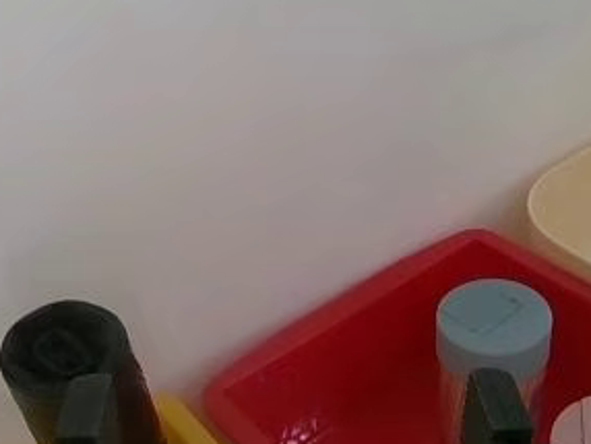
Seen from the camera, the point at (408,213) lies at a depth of 0.42 m.
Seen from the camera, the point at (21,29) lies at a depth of 0.28 m.
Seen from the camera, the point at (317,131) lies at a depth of 0.37 m.
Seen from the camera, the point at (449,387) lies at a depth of 0.37 m.
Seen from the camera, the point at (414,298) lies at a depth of 0.42 m.
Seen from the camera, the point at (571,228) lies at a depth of 0.49 m.
